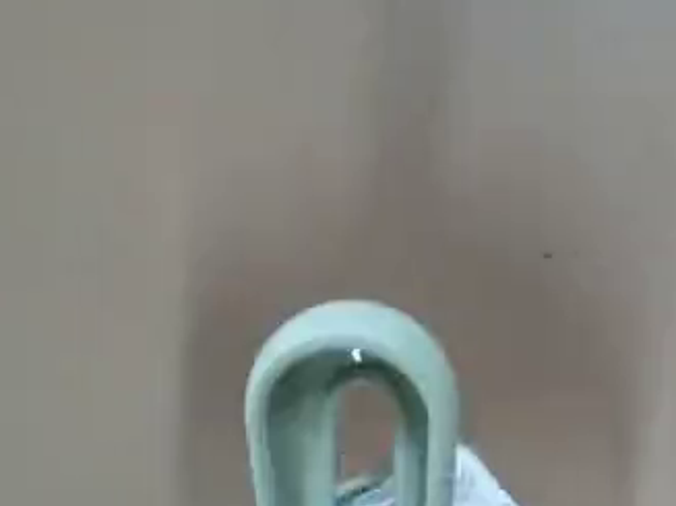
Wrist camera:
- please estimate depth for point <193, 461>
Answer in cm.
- I'd estimate 45.6 cm.
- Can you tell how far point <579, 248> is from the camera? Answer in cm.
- It's roughly 41.2 cm from the lens.
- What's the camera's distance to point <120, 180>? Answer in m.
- About 0.445 m.
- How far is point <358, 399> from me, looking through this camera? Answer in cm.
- Point <358, 399> sits about 43.4 cm away.
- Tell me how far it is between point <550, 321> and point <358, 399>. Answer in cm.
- That's roughly 11.2 cm.
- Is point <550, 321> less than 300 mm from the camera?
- no
